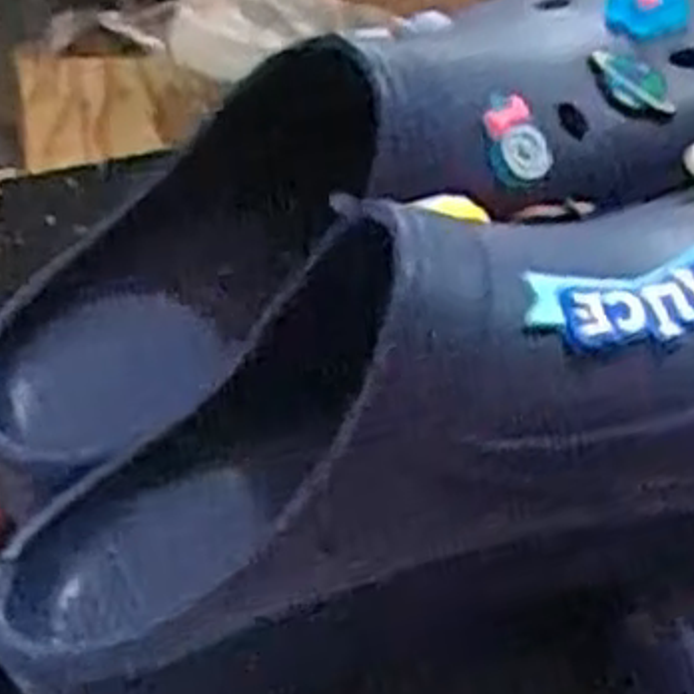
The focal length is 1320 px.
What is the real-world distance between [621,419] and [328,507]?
7.1 cm

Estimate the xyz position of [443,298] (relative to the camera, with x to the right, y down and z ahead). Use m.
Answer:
(0.022, -0.011, 0.299)

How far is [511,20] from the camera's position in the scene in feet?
1.42

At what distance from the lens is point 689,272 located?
1.012 ft

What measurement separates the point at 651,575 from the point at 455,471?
62mm

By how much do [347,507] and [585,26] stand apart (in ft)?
0.64

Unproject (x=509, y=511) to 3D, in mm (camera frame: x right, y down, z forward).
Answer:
(38, 38, 305)

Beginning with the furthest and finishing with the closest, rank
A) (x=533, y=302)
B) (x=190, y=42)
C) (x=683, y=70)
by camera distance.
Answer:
(x=190, y=42)
(x=683, y=70)
(x=533, y=302)

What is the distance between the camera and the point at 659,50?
0.41 meters

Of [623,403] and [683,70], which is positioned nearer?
[623,403]

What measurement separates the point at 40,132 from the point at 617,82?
418mm

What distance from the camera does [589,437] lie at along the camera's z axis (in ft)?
0.99

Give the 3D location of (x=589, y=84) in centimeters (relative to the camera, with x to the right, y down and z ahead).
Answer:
(7.2, -7.7, 39.7)

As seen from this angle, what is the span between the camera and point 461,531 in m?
0.31

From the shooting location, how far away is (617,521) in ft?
1.02

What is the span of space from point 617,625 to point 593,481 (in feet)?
0.17

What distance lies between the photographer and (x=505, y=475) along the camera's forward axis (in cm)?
30.2

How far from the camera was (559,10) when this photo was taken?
1.408 ft

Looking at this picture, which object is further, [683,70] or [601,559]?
[683,70]

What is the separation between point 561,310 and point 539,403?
0.071 feet

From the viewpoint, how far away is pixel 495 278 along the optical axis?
0.985 feet

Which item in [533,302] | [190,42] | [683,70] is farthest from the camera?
[190,42]

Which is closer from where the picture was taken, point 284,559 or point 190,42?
point 284,559
